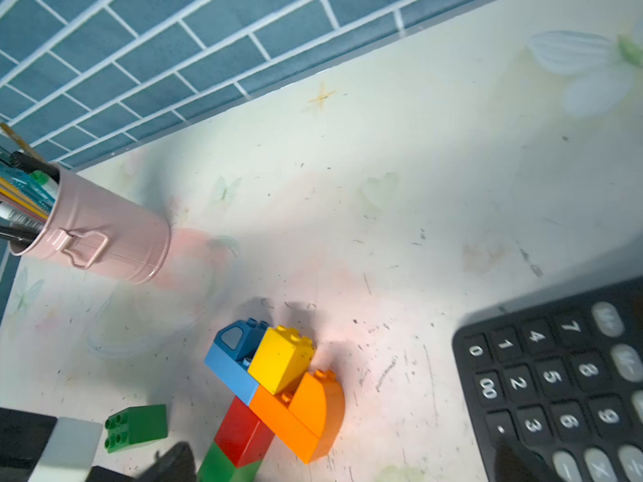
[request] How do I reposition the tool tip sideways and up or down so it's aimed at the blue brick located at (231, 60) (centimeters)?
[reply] left by 13.4 centimeters, up by 14.6 centimeters
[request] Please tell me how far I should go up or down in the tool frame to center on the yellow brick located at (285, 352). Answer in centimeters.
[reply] down by 6.8 centimeters
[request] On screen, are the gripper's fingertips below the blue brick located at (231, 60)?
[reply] yes
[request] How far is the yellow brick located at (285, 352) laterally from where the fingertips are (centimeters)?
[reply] left by 4.2 centimeters
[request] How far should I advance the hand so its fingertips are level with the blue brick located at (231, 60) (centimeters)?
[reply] about 38.7 centimeters
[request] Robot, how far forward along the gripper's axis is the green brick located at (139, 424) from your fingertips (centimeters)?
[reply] about 14.3 centimeters
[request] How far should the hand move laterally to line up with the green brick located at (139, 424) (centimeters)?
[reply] left by 19.6 centimeters
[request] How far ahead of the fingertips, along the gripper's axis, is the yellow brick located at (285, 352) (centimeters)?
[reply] about 12.7 centimeters
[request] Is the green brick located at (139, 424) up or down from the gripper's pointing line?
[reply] down
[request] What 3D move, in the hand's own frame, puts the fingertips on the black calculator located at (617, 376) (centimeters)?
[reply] right by 14.8 centimeters, down by 2.7 centimeters, forward by 6.1 centimeters
